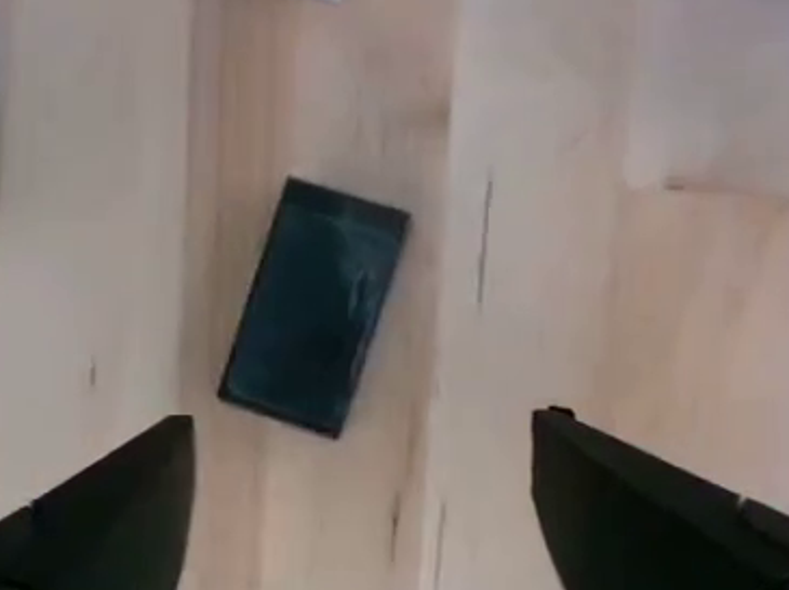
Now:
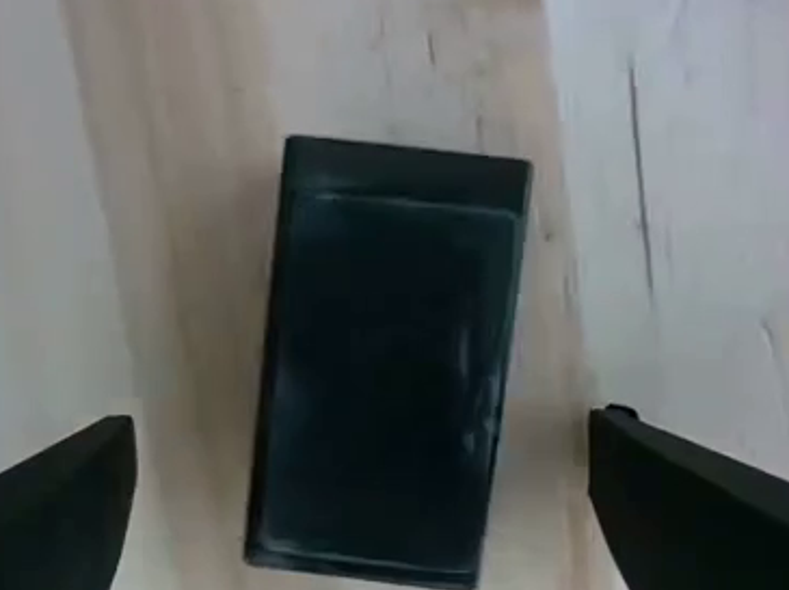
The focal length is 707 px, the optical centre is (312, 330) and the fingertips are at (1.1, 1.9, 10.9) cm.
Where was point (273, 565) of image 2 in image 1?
[231, 401]
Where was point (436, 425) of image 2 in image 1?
[332, 338]
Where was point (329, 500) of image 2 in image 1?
[267, 367]
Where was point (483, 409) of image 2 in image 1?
[358, 336]
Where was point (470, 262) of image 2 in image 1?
[368, 261]
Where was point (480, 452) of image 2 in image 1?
[352, 357]
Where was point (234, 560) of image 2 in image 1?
[211, 394]
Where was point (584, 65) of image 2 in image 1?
[465, 171]
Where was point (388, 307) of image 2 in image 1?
[320, 273]
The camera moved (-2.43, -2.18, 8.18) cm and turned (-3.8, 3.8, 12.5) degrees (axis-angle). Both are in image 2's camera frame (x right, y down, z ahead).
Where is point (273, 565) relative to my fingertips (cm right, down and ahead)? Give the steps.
Match in image 1: (231, 401)
Lens distortion: small
With the camera's turn undone = (231, 401) rotated by (3.8, -3.8, -12.5) degrees = (196, 376)
Parallax in y = 376 - 565 = -189 px
Pixels from centre = 376 - 330 = 46 px
Depth = (focal length * move down - pixels from centre * move ahead) / parallax = (707 * (-2.18) - 46 * 8.18) / (-189) = (-1541.26 - 376.28) / (-189) = -1917.54 / (-189) = 10.1 cm
Right of the camera = (x - centre x) * depth / focal length = (273 - 312) * 10.1 / 707 = -0.6 cm
Down from the camera = (y - centre y) * depth / focal length = (565 - 330) * 10.1 / 707 = 3.4 cm
Offset = (right, down, depth) - fingertips = (-0.6, 3.4, 10.1) - (1.1, 1.9, 10.9) = (-1.7, 1.5, -0.8) cm
Between the fingers? maybe
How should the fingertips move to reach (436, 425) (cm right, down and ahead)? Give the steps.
Match in image 1: (332, 338)
Lens distortion: small
With the camera's turn undone = (332, 338) rotated by (3.8, -3.8, -12.5) degrees = (282, 292)
Parallax in x = 282 - 436 = -154 px
Pixels from centre = 282 - 312 = -30 px
Depth = (focal length * move right - pixels from centre * move ahead) / parallax = (707 * (-2.43) - (-30) * 8.18) / (-154) = (-1718.01 - (-245.4)) / (-154) = -1472.61 / (-154) = 9.6 cm
Right of the camera = (x - centre x) * depth / focal length = (436 - 312) * 9.6 / 707 = 1.7 cm
Down from the camera = (y - centre y) * depth / focal length = (425 - 330) * 9.6 / 707 = 1.3 cm
Offset = (right, down, depth) - fingertips = (1.7, 1.3, 9.6) - (1.1, 1.9, 10.9) = (0.6, -0.6, -1.3) cm
Between the fingers? yes
